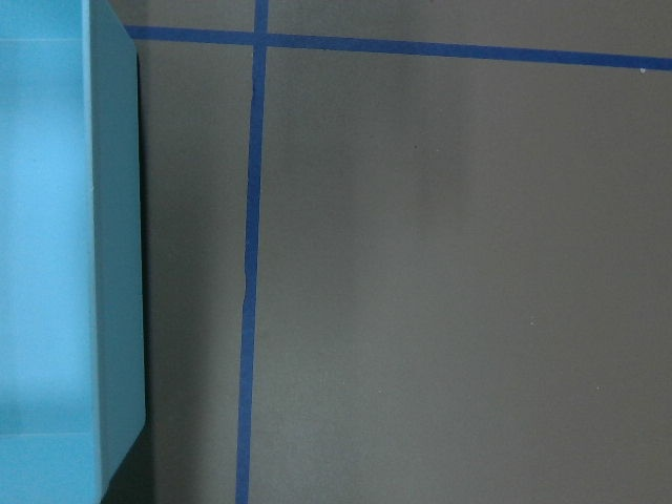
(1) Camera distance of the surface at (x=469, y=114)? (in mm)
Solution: Depth: 388mm.
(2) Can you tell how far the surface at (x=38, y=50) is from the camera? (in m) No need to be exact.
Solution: Looks like 0.36m.
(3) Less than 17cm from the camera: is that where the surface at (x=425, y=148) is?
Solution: no
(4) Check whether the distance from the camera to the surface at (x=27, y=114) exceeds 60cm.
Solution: no
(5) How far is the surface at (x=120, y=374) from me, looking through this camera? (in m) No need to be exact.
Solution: I'd say 0.32m.
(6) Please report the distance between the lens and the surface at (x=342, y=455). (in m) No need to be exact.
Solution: Roughly 0.38m from the viewpoint.
